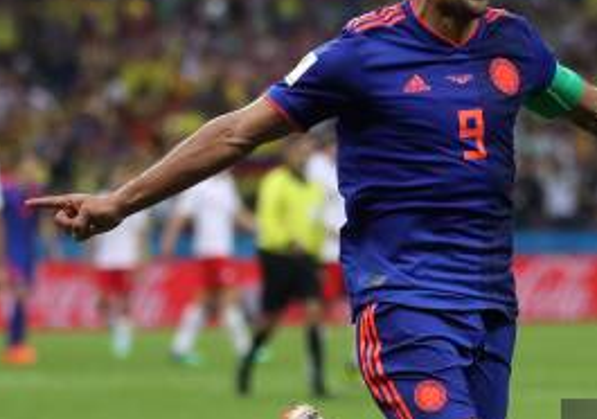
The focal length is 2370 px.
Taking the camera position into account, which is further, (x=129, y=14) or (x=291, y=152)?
(x=129, y=14)

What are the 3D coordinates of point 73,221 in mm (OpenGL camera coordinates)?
(-623, -35, -6610)

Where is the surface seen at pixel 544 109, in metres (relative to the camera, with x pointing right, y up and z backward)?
(0.75, 0.31, -7.21)

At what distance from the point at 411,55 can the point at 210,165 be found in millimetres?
673

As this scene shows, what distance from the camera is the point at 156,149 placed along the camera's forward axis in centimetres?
3289

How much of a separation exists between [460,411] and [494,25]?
3.84ft

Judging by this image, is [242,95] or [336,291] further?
[242,95]

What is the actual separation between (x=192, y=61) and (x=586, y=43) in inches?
282

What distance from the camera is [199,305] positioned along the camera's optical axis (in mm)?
26996

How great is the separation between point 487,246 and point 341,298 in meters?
24.7

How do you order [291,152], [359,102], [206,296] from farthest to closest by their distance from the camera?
[206,296]
[291,152]
[359,102]

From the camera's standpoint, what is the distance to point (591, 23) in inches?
1603

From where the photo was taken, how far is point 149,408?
20.5 m

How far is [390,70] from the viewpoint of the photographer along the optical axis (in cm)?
684

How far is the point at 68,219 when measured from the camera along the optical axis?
6639mm

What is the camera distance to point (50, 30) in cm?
3740

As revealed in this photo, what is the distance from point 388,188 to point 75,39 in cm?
3088

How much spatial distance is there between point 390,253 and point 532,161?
1247 inches

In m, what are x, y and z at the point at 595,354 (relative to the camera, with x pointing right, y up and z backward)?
(3.49, -1.70, -27.61)

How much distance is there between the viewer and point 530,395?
69.9 ft

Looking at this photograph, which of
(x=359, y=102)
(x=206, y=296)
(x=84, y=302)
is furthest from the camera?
(x=84, y=302)

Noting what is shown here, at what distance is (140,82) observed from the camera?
3716 centimetres

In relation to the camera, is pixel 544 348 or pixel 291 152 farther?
pixel 544 348
